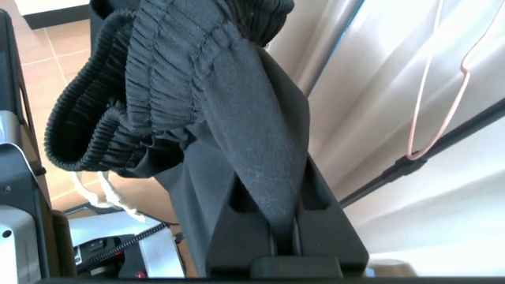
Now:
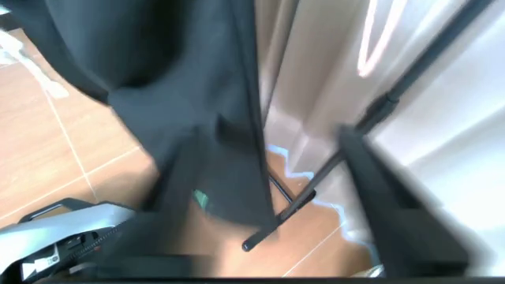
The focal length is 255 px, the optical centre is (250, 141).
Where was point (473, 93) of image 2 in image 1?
[485, 153]
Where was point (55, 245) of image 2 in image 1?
[78, 247]
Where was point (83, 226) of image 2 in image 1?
[107, 231]
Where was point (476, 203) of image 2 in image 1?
[479, 249]
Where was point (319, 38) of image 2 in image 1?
[348, 81]
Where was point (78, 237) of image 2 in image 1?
[101, 240]
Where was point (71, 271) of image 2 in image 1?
[92, 273]
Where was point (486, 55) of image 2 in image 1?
[502, 125]
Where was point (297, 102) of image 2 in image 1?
[317, 132]
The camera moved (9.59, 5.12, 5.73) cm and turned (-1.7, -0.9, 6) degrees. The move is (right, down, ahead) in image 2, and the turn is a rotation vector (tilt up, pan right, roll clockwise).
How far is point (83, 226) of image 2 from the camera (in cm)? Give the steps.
Match in image 1: (107, 231)
Lens distortion: small
With the camera's turn undone = (107, 231) rotated by (1.7, 0.9, -6) degrees = (123, 236)
Disparity in x = 123 - 83 = 40 px
Pixels from centre = 123 - 250 = -127 px
Depth = (focal length · move right - pixels from centre · move ahead) / disparity = (255 · 9.59 - (-127) · 5.73) / 40 = (2445.45 - (-727.71)) / 40 = 3173.16 / 40 = 79.3 cm
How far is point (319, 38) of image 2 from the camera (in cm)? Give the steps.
Match in image 1: (348, 81)
Lens distortion: small
With the camera's turn undone = (348, 81) rotated by (1.7, 0.9, -6) degrees = (346, 62)
Disparity in x = 346 - 319 = 27 px
Pixels from centre = 346 - 250 = 96 px
Depth = (focal length · move right - pixels from centre · move ahead) / disparity = (255 · 9.59 - 96 · 5.73) / 27 = (2445.45 - 550.08) / 27 = 1895.37 / 27 = 70.2 cm
